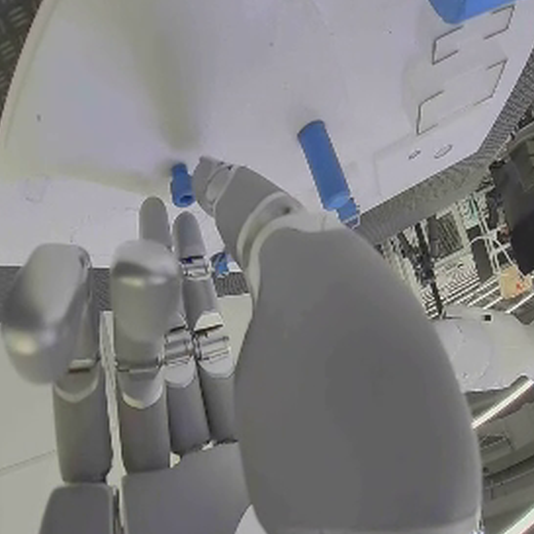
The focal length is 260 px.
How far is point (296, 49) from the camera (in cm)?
9.2
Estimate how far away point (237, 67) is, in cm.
9.3
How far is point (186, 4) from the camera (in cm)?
6.5
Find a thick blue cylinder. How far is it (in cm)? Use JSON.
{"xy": [319, 153], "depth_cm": 12.8}
